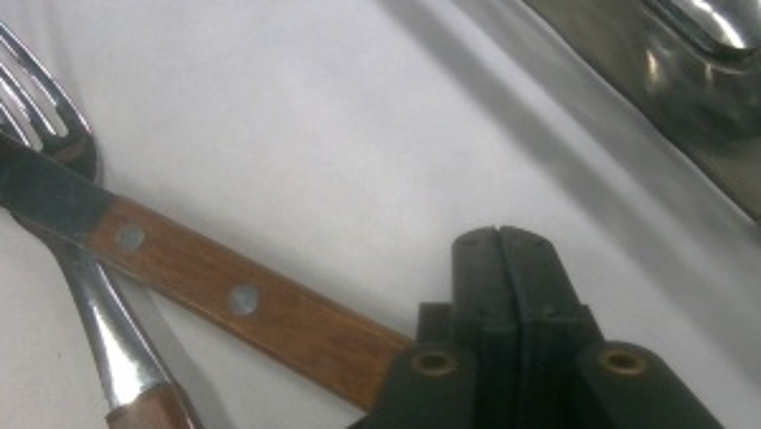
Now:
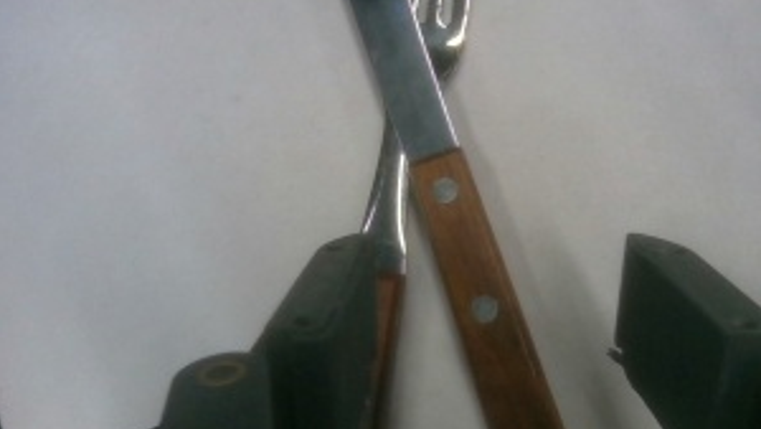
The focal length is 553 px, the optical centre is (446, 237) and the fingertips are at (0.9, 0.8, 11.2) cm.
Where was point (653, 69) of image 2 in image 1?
[309, 157]
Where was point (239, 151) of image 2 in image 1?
out of view
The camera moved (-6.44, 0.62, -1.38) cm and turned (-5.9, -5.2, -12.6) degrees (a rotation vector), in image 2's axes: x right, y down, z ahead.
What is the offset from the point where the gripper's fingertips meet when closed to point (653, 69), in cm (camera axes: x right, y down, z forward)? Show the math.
In image 1: (309, 157)
Lens distortion: small
Without the rotation = (309, 157) rotated by (5.9, 5.2, 12.6) degrees = (385, 77)
Disparity in x = 385 - 653 = -268 px
Pixels from centre = 385 - 446 = -61 px
Depth = (focal length * move right - pixels from centre * move ahead) / disparity = (553 * (-6.44) - (-61) * (-1.38)) / (-268) = (-3561.32 - 84.18) / (-268) = -3645.5 / (-268) = 13.6 cm
Right of the camera = (x - centre x) * depth / focal length = (653 - 446) * 13.6 / 553 = 5.1 cm
Down from the camera = (y - centre y) * depth / focal length = (69 - 237) * 13.6 / 553 = -4.1 cm
From the fingertips = (right, down, depth) - fingertips = (5.1, -4.1, 13.6) - (0.9, 0.8, 11.2) = (4.2, -4.9, 2.4) cm
Is that point where the fingertips would close? no
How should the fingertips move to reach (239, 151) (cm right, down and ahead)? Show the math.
In image 1: out of view, so can't triangulate
Depth: about 14.2 cm
Right of the camera = (x - centre x) * depth / focal length = (239 - 446) * 14.2 / 553 = -5.3 cm
Down from the camera = (y - centre y) * depth / focal length = (151 - 237) * 14.2 / 553 = -2.2 cm
From the fingertips = (right, down, depth) - fingertips = (-5.3, -2.2, 14.2) - (0.9, 0.8, 11.2) = (-6.2, -3.0, 3.0) cm
Is that point where the fingertips would close? no
